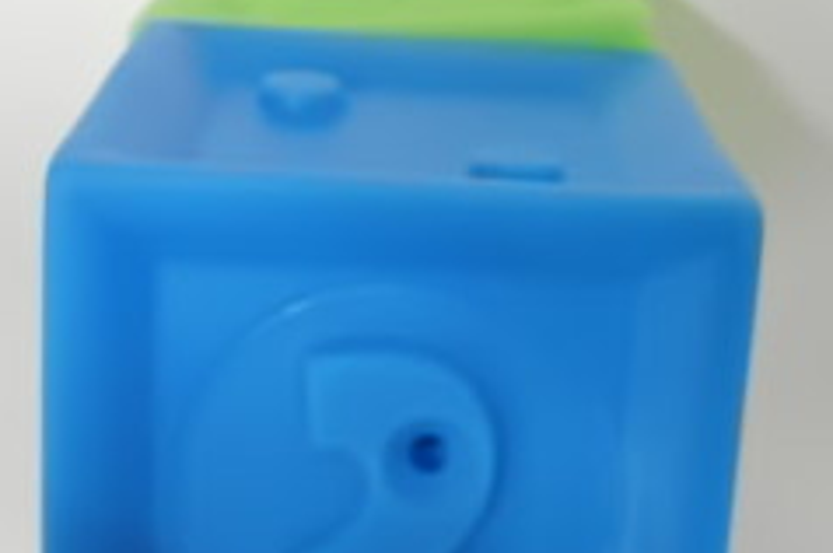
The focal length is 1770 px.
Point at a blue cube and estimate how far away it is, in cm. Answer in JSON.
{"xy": [400, 306], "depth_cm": 13.1}
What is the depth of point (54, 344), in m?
0.129
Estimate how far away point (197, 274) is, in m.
0.130
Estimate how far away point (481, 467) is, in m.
0.134
